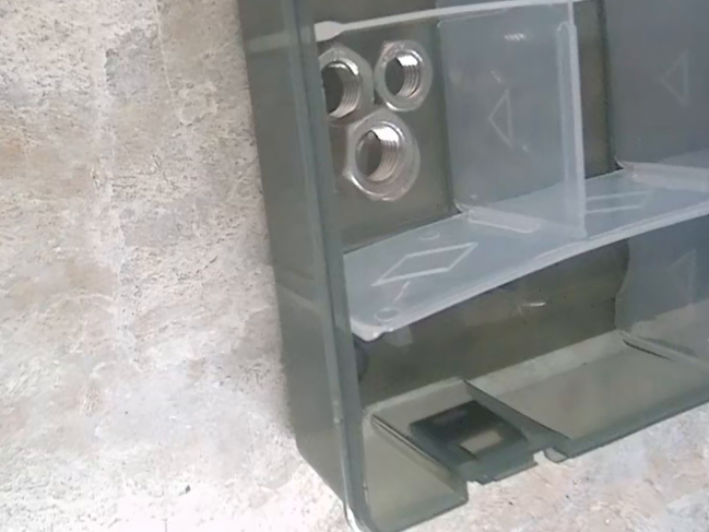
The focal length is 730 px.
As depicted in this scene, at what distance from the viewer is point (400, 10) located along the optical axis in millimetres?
246

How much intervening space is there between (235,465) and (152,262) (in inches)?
2.83

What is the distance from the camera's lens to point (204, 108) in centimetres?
22.0

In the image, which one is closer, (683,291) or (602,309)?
(683,291)

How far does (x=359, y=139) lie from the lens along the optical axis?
228 mm

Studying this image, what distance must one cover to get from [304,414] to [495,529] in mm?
116

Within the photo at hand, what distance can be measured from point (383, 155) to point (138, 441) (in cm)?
11.4

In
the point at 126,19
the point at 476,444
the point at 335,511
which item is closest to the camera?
the point at 126,19

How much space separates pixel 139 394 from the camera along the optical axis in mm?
225

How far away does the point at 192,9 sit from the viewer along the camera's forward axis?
0.212m

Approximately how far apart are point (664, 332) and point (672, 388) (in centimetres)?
2.5

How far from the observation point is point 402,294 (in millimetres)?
206

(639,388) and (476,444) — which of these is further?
(639,388)

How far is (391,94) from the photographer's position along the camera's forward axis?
243 mm

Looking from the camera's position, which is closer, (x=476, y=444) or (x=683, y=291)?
(x=476, y=444)

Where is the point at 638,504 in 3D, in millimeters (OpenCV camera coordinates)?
(113, 92, 354)

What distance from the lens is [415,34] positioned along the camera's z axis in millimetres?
251

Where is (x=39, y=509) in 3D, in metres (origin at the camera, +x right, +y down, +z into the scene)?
(-0.096, 0.069, 0.215)

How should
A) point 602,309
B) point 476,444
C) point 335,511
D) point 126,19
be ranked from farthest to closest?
point 602,309
point 335,511
point 476,444
point 126,19

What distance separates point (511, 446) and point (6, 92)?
181mm

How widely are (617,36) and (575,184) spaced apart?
9.3 centimetres

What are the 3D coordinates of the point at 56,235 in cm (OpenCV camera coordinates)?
(-8.8, -0.8, 20.2)

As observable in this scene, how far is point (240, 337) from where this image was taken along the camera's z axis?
0.241m
